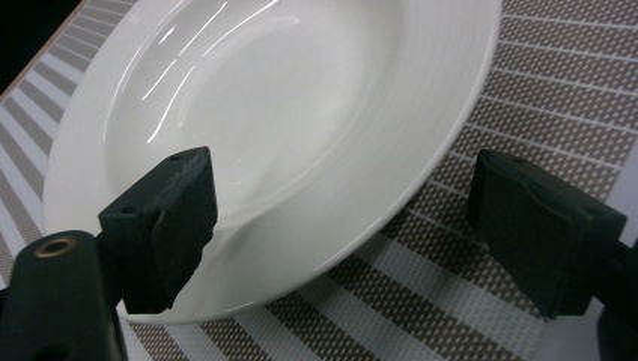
**Question:** Tell me the distance from the viewpoint to the striped placemat at <542, 68>.
(A) 0.20 metres (B) 0.12 metres
**Answer:** B

**Question:** Is the point at <214, 316> out past 0.047 metres from the camera?
(A) No (B) Yes
**Answer:** B

**Question:** i need the depth for the point at <246, 277>
(A) 0.13 metres (B) 0.19 metres (C) 0.27 metres (D) 0.10 metres
**Answer:** D

**Question:** The point at <473, 244> and the point at <164, 71>: which one is nearer to the camera?
(A) the point at <164, 71> (B) the point at <473, 244>
**Answer:** B

**Question:** What's the range from the camera to the point at <449, 48>?
(A) 0.07 metres (B) 0.10 metres
**Answer:** B

**Question:** Please tell me the depth of the point at <422, 100> as seen from the camera.
(A) 0.69 metres (B) 0.10 metres (C) 0.19 metres (D) 0.36 metres
**Answer:** B

**Question:** Estimate, in the real 3D scene, the distance from the point at <449, 48> to the striped placemat at <542, 68>.
(A) 0.08 metres (B) 0.04 metres
**Answer:** B

**Question:** How far does the camera sit from the point at <551, 137>?
(A) 1.06 metres (B) 0.49 metres (C) 0.11 metres (D) 0.23 metres
**Answer:** C

